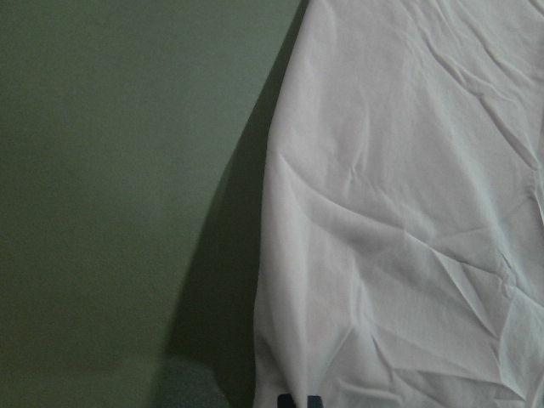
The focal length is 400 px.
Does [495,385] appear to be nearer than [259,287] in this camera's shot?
No

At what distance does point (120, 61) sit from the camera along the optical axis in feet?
0.562

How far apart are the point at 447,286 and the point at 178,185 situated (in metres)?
0.169

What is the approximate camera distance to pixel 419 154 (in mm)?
238

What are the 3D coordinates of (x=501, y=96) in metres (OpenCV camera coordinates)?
(0.161, -0.077, 0.277)

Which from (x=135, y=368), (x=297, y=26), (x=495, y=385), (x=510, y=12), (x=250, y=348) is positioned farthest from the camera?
(x=510, y=12)

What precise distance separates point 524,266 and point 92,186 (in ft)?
0.901

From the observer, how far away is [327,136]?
8.29 inches

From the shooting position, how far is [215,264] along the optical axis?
7.11 inches

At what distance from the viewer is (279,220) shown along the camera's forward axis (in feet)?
0.602

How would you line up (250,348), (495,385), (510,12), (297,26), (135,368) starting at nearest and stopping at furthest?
1. (135,368)
2. (250,348)
3. (297,26)
4. (495,385)
5. (510,12)

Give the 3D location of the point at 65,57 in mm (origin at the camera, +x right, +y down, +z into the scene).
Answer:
(-85, -61, 162)

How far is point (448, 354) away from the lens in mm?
232

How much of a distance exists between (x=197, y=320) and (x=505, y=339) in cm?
20.4

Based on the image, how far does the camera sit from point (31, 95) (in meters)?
0.156

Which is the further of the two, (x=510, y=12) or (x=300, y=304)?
(x=510, y=12)

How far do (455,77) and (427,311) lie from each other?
0.151m

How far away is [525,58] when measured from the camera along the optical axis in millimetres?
293

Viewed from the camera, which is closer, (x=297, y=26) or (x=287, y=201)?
(x=287, y=201)

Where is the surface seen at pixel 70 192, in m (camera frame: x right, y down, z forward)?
(-0.081, -0.006, 0.158)

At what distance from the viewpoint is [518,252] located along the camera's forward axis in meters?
0.270

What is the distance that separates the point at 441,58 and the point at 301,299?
0.186 meters

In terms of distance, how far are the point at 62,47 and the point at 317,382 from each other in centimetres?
18.7
